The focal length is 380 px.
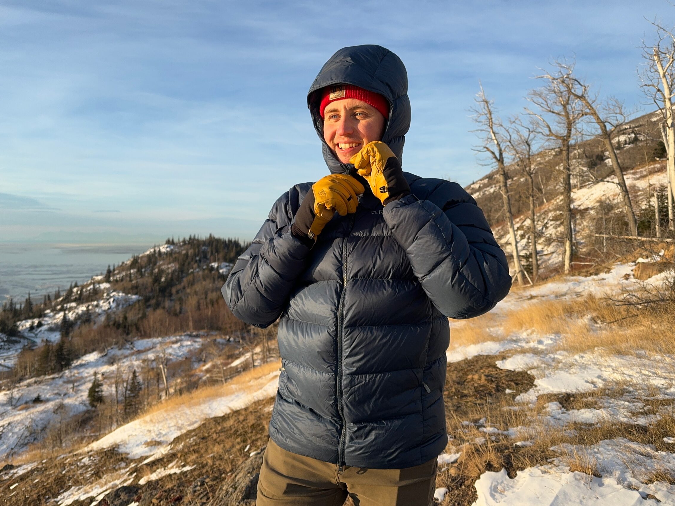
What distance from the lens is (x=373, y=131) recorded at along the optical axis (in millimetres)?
2045

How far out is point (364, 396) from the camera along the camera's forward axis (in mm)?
1680

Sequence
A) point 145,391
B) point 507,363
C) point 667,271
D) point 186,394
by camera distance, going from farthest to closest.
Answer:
point 145,391 → point 186,394 → point 667,271 → point 507,363

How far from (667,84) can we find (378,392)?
787 inches

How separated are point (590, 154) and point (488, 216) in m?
19.1

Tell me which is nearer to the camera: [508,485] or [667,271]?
[508,485]

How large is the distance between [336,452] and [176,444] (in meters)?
7.73

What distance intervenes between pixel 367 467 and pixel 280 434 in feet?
1.52

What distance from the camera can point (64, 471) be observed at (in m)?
8.67

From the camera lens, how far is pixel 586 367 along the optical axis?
20.2 ft

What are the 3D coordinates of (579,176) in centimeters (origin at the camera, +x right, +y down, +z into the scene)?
(1243, -392, 1927)

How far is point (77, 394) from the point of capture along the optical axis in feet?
235

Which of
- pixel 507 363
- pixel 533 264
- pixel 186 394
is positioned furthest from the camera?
pixel 533 264

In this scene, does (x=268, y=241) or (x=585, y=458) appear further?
(x=585, y=458)

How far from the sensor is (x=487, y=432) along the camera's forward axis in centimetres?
427

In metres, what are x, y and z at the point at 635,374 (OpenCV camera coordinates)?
(4.36, 1.77, 5.49)

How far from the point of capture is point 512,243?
21.1 metres

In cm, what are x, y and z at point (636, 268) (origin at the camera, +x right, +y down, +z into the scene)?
(1064, 55, 1332)

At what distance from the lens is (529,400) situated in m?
5.27

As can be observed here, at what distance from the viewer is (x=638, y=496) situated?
2.51m

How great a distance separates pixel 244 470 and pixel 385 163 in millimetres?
4367

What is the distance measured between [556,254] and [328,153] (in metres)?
40.0

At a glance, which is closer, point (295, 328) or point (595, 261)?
point (295, 328)
